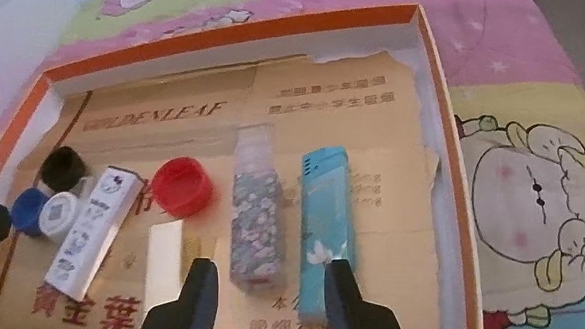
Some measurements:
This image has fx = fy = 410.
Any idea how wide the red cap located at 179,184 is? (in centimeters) 2.9
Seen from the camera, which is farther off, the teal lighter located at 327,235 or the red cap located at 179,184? red cap
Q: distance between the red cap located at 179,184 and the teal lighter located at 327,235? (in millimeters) 86
